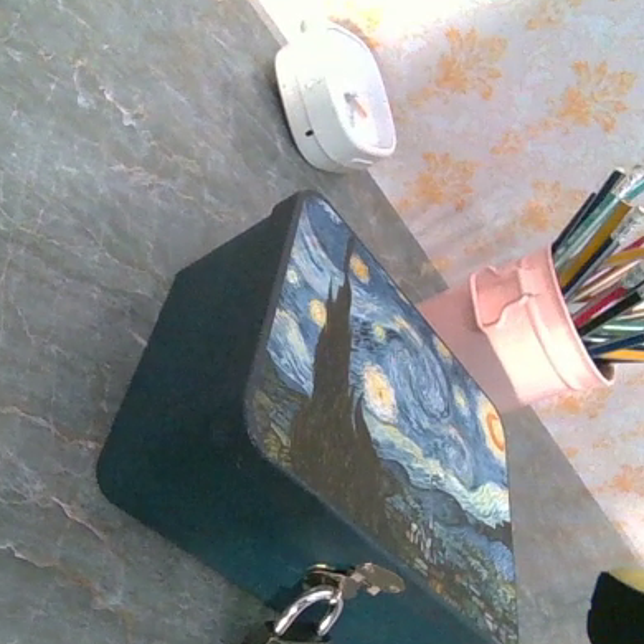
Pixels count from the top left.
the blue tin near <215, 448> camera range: 189 millimetres
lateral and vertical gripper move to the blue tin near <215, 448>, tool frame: 14 millimetres to the left / 32 millimetres down
